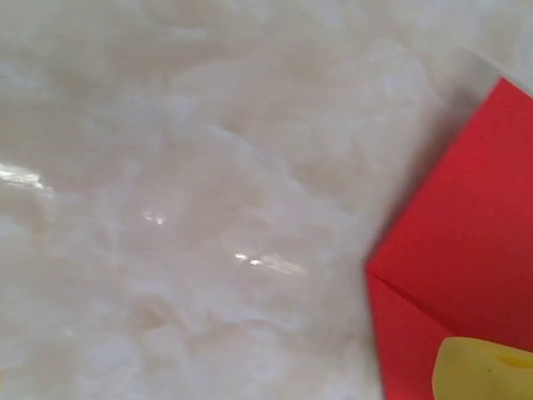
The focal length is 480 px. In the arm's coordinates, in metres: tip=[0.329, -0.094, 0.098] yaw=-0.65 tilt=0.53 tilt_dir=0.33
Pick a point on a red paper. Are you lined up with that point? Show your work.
Red paper: pixel (492, 257)
Going straight down, the gripper lands at: (144, 273)
Offset right in the picture ≈ 0.151 m
Offset up in the picture ≈ 0.000 m
Picture right, in the arm's axes = (cos(yaw), sin(yaw)) = (cos(-0.65), sin(-0.65)) = (0.796, -0.605)
Picture up, in the arm's axes = (-sin(yaw), cos(yaw)) = (0.605, 0.796)
Move = offset right * picture right + offset up * picture up = 0.151 * (0.796, -0.605) + 0.000 * (0.605, 0.796) = (0.120, -0.091) m
Goal = tip + move = (0.329, -0.094) + (0.120, -0.091) = (0.449, -0.185) m
Distance to move = sqrt(0.120^2 + (-0.091)^2) = 0.151 m
Lined up (within 0.02 m)? 0.151 >= 0.02, so no
